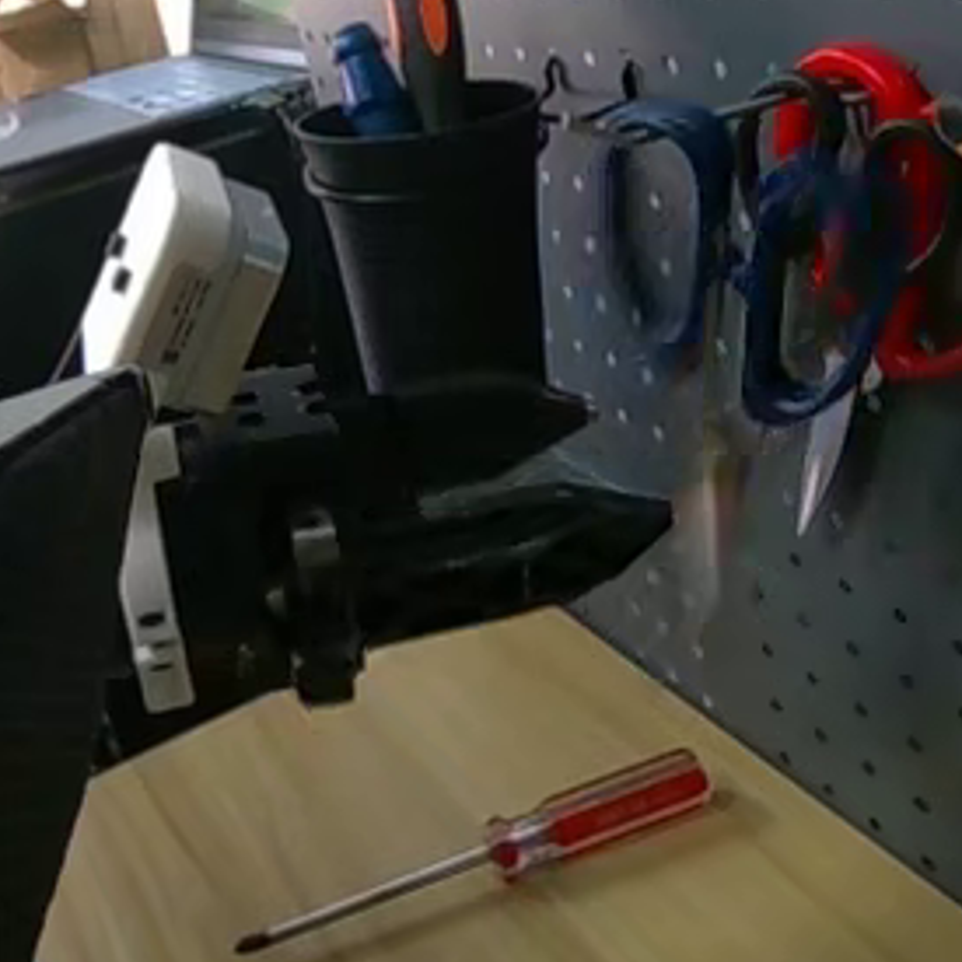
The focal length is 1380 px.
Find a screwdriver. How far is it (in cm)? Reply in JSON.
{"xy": [669, 785], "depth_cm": 50.3}
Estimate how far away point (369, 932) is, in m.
0.482
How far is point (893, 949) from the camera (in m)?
0.425
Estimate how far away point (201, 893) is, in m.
0.517
